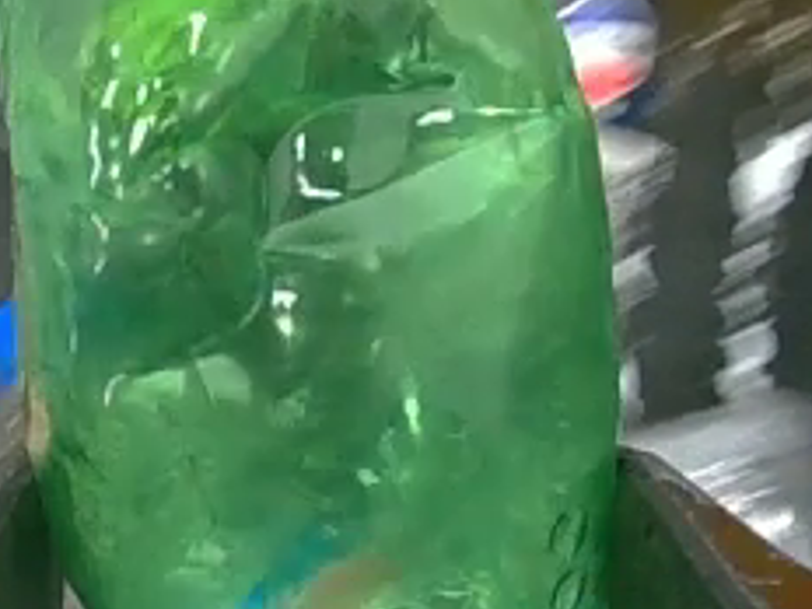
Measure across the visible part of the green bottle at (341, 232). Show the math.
Real size ~ 5.4 cm
Endpoints: (18, 285), (602, 191)
Size in the image = sqrt((602 - 18)**2 + (285 - 191)**2) = 592 px
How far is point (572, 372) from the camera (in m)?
0.127
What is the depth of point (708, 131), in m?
0.398
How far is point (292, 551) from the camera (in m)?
0.122
